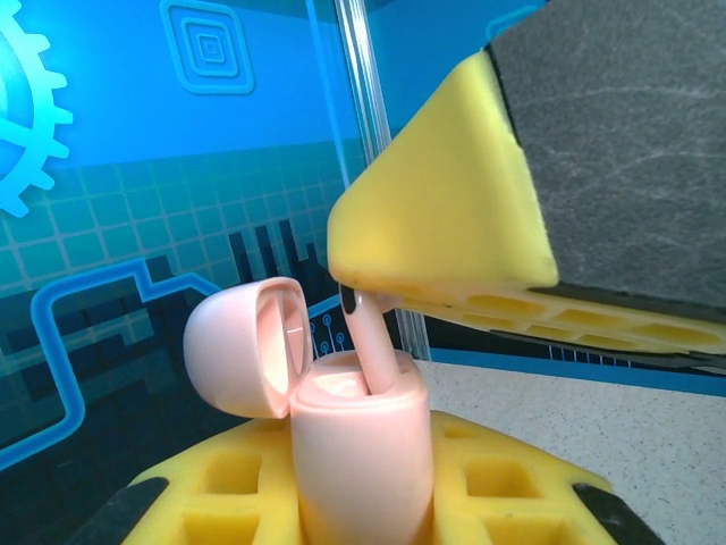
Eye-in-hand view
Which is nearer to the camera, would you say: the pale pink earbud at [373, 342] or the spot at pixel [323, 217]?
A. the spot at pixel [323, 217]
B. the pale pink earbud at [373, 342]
B
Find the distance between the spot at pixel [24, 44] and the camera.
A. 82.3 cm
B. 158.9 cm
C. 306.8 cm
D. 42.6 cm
D
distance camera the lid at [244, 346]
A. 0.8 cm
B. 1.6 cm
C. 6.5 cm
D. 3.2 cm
C
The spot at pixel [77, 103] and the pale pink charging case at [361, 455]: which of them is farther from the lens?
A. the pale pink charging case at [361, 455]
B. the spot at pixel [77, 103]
B
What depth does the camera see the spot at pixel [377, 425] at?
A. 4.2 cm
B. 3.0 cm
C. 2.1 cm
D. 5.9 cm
D
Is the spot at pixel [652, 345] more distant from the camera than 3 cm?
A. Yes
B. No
A
